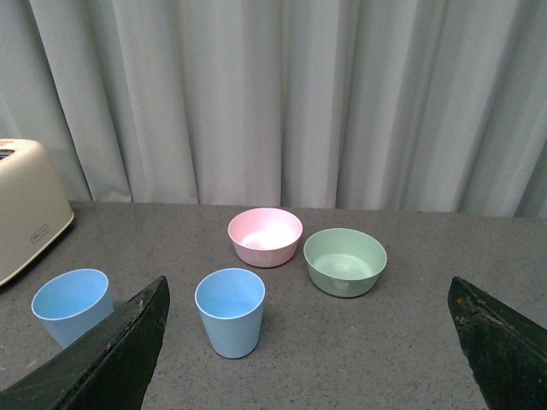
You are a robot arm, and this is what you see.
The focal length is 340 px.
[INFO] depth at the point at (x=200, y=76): 58.9 cm.
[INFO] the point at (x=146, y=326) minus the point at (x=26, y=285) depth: -42.4 cm.
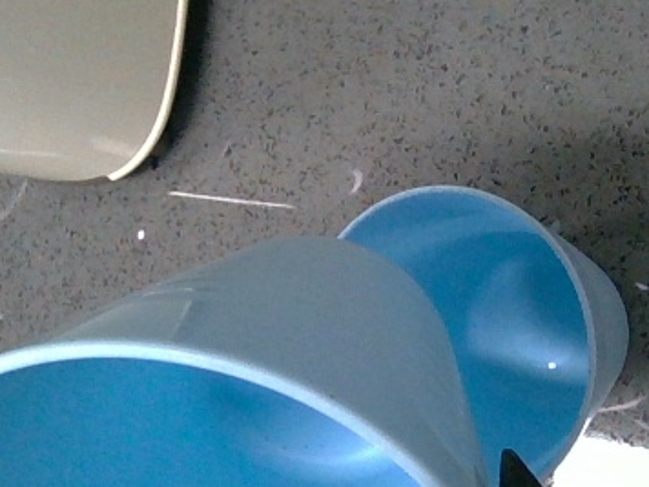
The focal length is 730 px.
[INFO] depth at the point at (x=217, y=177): 32.7 cm.
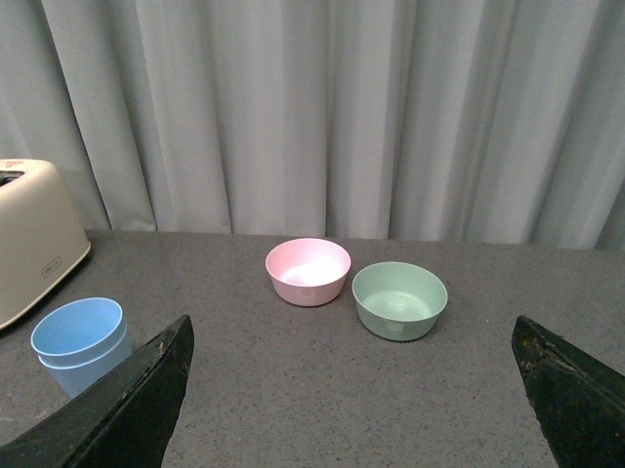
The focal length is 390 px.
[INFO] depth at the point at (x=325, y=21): 54.2 cm.
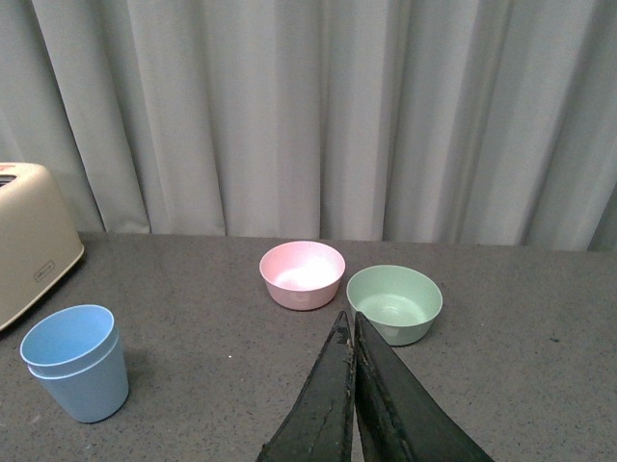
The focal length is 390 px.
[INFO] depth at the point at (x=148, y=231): 72.3 cm.
